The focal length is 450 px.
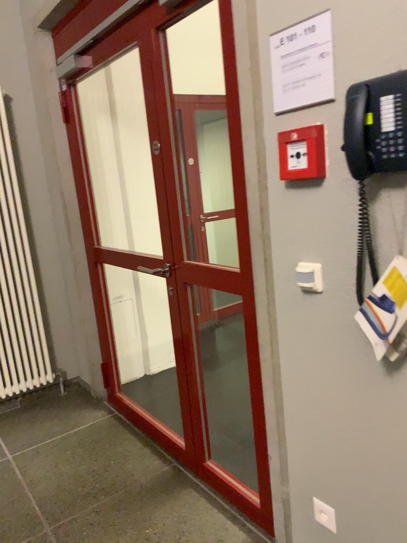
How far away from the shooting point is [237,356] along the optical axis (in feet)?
12.0

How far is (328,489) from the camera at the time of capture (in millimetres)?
1412

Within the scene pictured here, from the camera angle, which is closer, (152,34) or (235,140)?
(235,140)

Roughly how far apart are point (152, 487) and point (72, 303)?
4.98 ft

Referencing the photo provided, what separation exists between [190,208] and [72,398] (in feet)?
6.15

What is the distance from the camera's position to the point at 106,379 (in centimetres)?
296

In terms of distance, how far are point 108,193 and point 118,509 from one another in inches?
77.7

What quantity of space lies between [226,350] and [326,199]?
272 centimetres

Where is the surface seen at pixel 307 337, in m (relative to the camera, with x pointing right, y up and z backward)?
(0.32, -0.22, -1.37)

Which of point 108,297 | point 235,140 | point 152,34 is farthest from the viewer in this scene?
point 108,297

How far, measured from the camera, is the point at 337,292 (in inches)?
48.7

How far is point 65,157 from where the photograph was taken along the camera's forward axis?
2.85m

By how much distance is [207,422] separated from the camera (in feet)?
8.85

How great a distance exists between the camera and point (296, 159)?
1.23 meters

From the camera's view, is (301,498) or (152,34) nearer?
(301,498)

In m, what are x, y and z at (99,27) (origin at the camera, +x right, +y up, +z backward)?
(-0.48, 1.12, -2.11)

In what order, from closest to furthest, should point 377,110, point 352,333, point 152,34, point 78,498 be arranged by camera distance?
1. point 377,110
2. point 352,333
3. point 152,34
4. point 78,498

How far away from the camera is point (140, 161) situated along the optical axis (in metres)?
3.21

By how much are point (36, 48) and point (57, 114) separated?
1.38 feet

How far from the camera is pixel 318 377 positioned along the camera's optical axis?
4.46 ft

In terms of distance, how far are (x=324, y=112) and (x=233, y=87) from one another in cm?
36

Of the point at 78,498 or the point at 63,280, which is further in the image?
the point at 63,280

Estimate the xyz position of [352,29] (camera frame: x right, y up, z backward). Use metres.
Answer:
(0.35, 0.56, -1.06)
